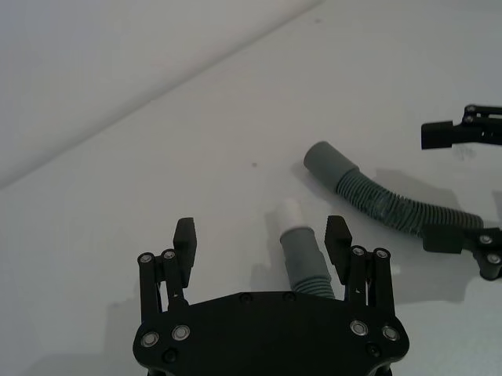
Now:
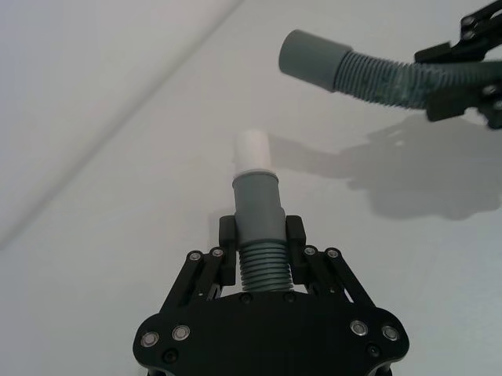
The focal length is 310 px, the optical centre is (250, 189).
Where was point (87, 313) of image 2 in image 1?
[121, 298]
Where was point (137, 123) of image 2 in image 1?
[188, 138]
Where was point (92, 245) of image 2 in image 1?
[133, 239]
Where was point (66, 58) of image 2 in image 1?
[136, 71]
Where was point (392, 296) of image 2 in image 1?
hidden
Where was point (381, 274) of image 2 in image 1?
hidden
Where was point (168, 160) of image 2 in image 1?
[211, 176]
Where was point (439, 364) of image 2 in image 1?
out of view
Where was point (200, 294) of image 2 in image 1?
on the gripper
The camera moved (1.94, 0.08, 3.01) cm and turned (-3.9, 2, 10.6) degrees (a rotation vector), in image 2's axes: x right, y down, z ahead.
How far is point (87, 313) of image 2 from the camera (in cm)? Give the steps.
Same point in image 1: (121, 298)
Lens distortion: small
Corrected for the turn = (121, 298) rotated by (3.9, -2, -10.6) degrees = (132, 299)
Shift in x = 132 - 87 = 45 px
Pixels from centre = 132 - 250 = -118 px
Depth = (focal length * move right - pixels from centre * move ahead) / shift = (310 * 1.94 - (-118) * 3.01) / 45 = (601.4 - (-355.18)) / 45 = 956.58 / 45 = 21.3 cm
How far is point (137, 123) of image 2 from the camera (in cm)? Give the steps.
Same point in image 1: (188, 138)
Lens distortion: small
Corrected for the turn = (188, 138) rotated by (3.9, -2, -10.6) degrees = (165, 129)
Shift in x = 165 - 137 = 28 px
Pixels from centre = 165 - 250 = -85 px
Depth = (focal length * move right - pixels from centre * move ahead) / shift = (310 * 1.94 - (-85) * 3.01) / 28 = (601.4 - (-255.85)) / 28 = 857.25 / 28 = 30.6 cm
